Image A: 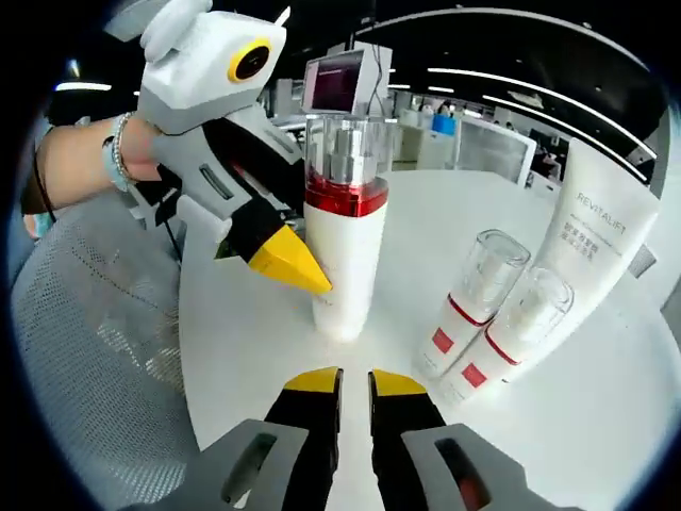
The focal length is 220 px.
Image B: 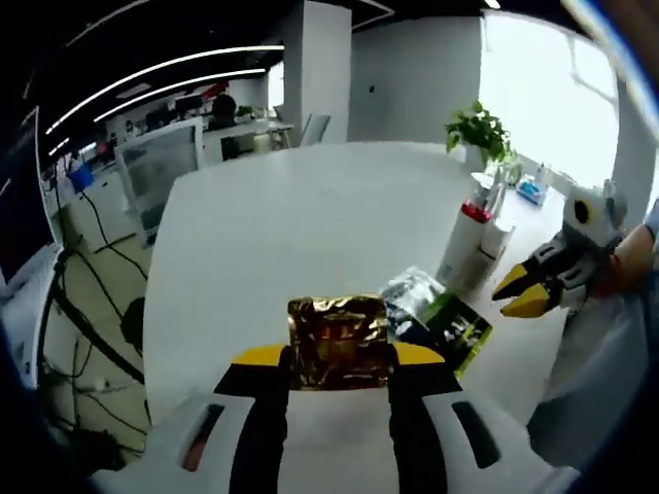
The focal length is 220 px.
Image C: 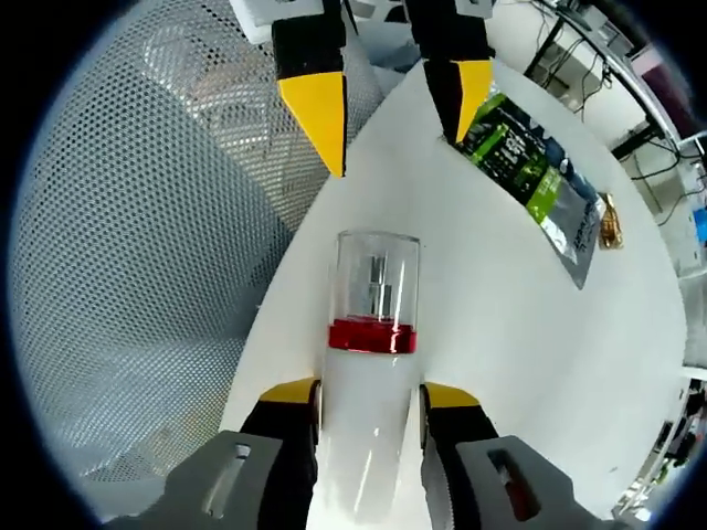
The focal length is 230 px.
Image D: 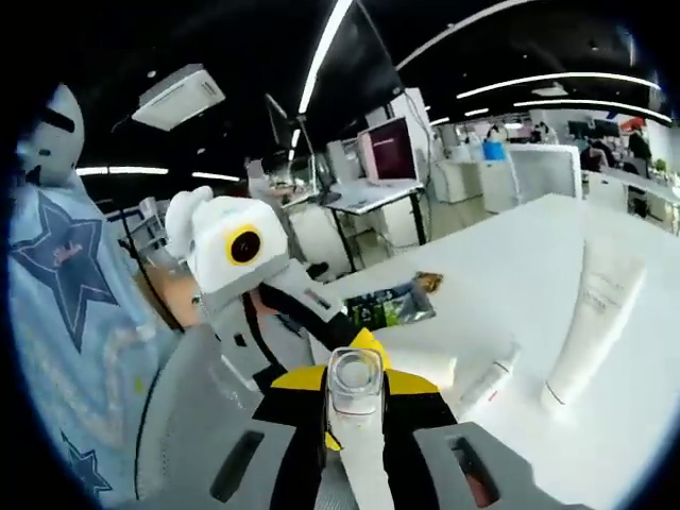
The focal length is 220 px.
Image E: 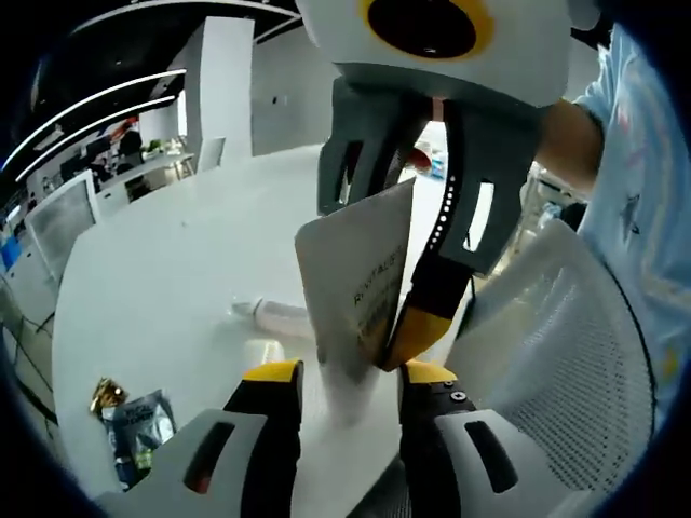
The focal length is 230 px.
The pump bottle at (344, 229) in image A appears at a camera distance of 113 millimeters.
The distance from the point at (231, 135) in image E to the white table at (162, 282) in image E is 2953 millimeters.
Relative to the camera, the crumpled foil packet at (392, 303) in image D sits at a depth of 397 millimeters.
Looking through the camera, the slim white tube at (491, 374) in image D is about 186 millimeters away.
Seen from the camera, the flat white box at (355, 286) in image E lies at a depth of 74 millimeters.
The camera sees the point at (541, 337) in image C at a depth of 126 millimeters.
